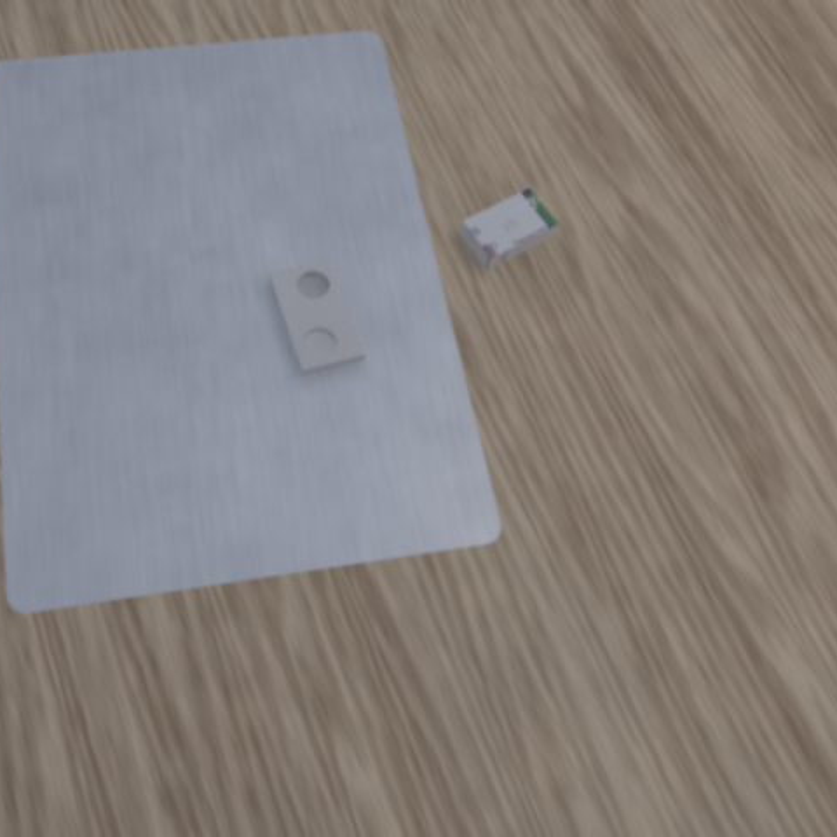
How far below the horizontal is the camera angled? 64°
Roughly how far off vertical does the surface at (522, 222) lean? 90°
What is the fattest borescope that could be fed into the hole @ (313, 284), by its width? 0.021 m
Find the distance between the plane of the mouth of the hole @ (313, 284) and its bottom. 0.006 m
